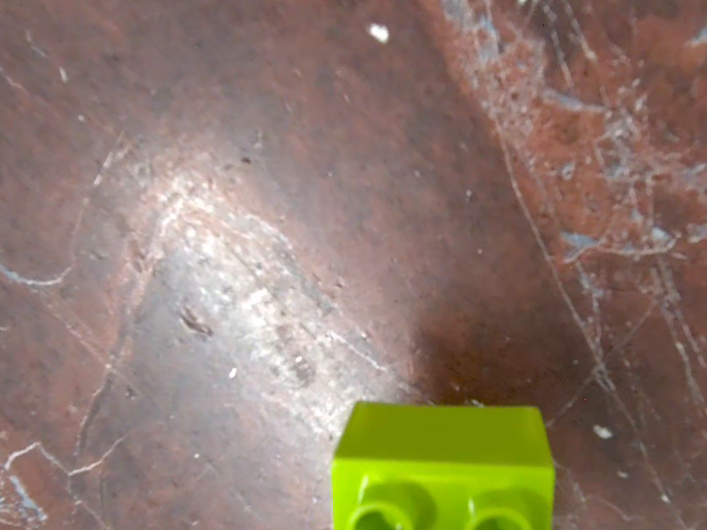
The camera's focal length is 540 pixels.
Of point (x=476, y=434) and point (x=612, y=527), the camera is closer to point (x=476, y=434).
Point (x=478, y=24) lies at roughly 9.7 cm from the camera.
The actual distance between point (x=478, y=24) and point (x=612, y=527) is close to 10.0 cm.
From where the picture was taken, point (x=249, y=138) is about 11.1 cm away.
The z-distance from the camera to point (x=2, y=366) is 13.6 cm.
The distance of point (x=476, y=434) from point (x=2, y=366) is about 11.4 cm.
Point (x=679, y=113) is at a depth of 9.0 cm.
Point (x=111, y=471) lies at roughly 13.6 cm from the camera.
